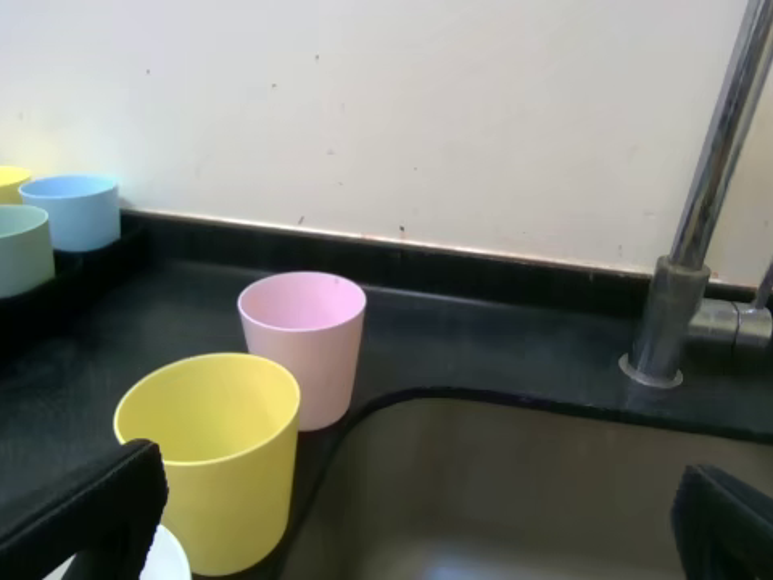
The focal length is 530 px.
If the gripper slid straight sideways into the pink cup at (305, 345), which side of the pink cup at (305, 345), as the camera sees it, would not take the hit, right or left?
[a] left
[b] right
[a] left
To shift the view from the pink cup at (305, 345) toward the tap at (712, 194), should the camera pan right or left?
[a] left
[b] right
[b] right
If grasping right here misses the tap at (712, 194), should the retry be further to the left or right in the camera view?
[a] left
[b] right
[b] right
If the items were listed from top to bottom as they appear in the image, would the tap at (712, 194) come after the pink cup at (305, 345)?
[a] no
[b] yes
[a] no
